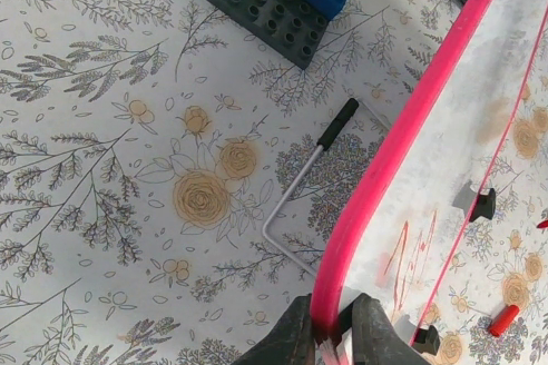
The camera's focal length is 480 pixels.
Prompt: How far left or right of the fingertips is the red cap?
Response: right: 15.8 cm

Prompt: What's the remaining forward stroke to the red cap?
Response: approximately 16.7 cm

